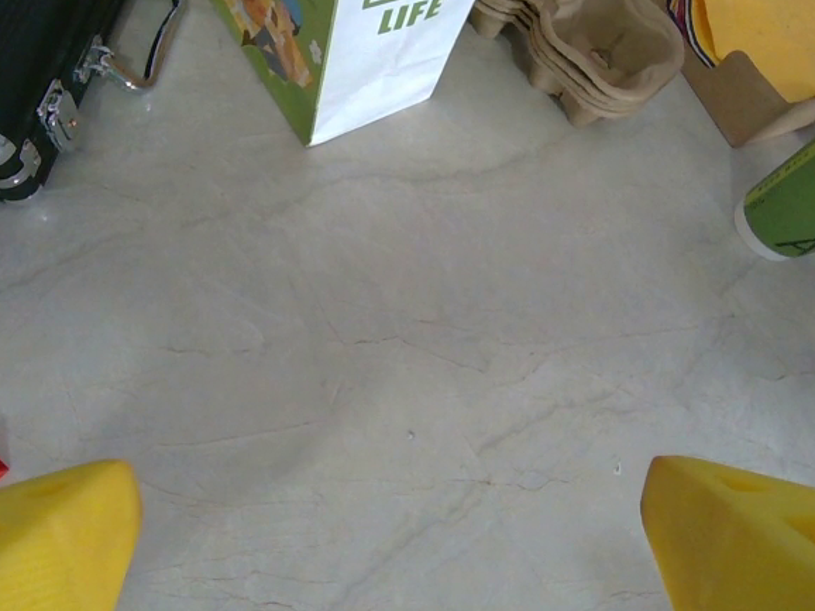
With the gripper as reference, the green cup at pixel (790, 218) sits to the right.
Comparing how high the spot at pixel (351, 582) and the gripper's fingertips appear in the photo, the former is lower.
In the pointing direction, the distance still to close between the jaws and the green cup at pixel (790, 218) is 0.311 meters.
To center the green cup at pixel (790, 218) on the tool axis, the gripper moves 0.296 meters right and 0.063 meters down.
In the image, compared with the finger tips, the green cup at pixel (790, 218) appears higher.
